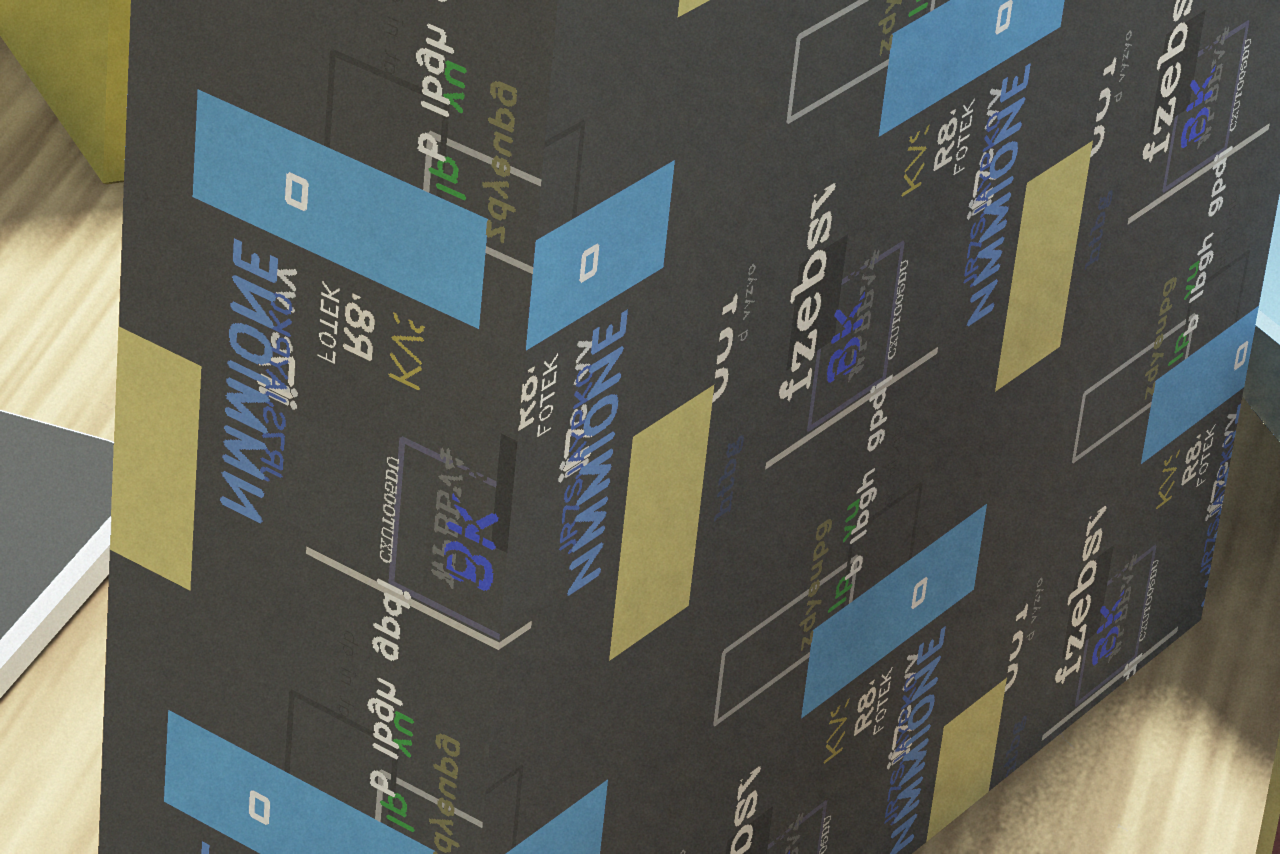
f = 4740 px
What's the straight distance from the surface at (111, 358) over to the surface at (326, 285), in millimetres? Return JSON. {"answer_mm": 216}
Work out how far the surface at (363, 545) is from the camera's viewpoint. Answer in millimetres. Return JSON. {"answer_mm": 520}
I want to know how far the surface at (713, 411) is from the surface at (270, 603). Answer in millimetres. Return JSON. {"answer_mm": 54}
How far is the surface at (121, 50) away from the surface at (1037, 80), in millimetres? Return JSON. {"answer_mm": 223}
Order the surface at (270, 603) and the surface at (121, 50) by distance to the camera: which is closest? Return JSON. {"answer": "surface at (270, 603)"}
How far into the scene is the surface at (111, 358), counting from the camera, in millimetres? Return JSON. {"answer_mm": 719}
